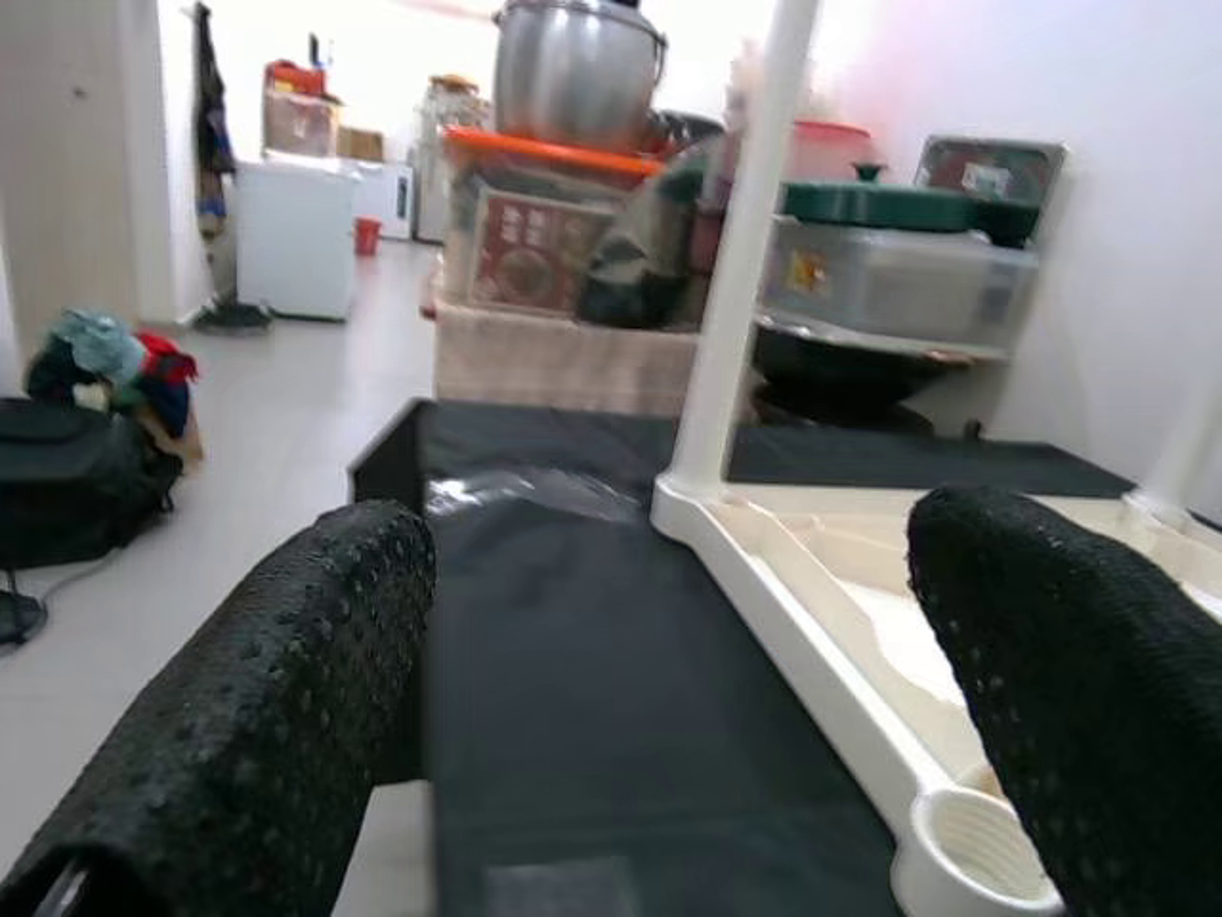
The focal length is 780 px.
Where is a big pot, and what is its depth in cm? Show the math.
Position in the image: (575, 79)
Opposite edges: (495, 68), (659, 78)
Size in the image = √((659 − 495)² + (78 − 68)²) = 164 px
Actual size ≈ 24.3 cm
Distance = focal length × actual size ÷ size in the image = 780 × 24.3 ÷ 164 = 115.6 cm
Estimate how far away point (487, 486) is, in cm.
55.1
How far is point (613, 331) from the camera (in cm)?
116.6
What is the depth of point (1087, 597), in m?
0.072
